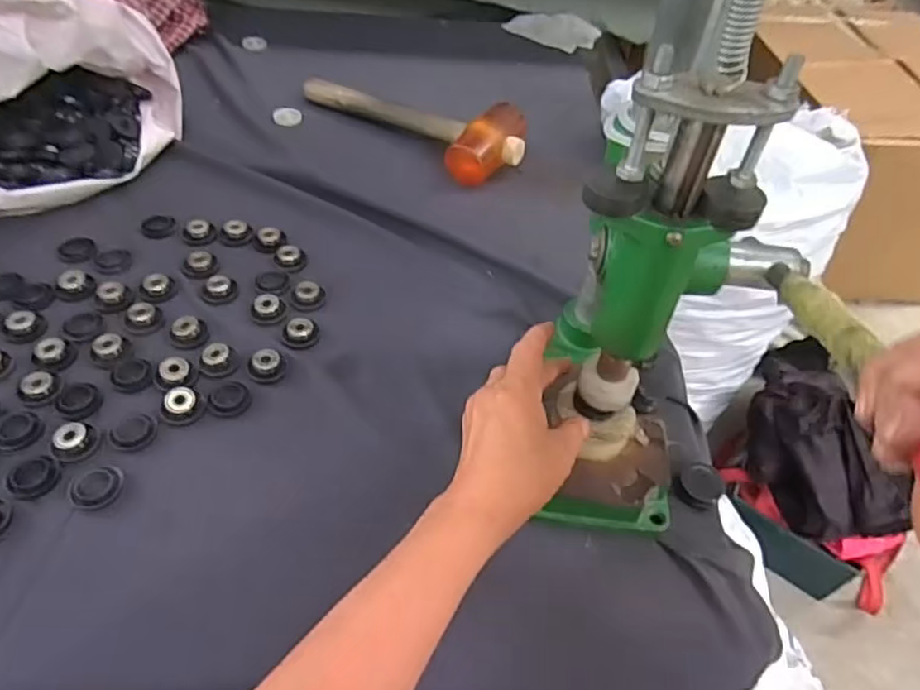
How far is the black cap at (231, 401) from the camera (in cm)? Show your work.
Endpoints: (207, 399), (251, 400)
True size ≈ 3.4 cm
Size in the image = √((251 - 207)² + (400 - 399)²) = 44 px
Focal length ≈ 640 px
Depth = focal length × true size / size in the image = 640 × 3.4 / 44 = 49.5 cm
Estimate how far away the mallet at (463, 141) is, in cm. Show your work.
Endpoints: (304, 96), (526, 126)
True size ≈ 27.1 cm
Size in the image = √((526 - 304)² + (126 - 96)²) = 224 px
Depth = focal length × true size / size in the image = 640 × 27.1 / 224 = 77.4 cm
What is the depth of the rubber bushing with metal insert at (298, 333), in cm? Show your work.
Endpoints: (282, 333), (318, 333)
True size ≈ 3.2 cm
Size in the image = 318 - 282 = 36 px
Depth = focal length × true size / size in the image = 640 × 3.2 / 36 = 56.9 cm
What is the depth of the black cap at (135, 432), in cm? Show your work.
Endpoints: (109, 432), (155, 432)
True size ≈ 3.5 cm
Size in the image = 155 - 109 = 46 px
Depth = focal length × true size / size in the image = 640 × 3.5 / 46 = 48.7 cm
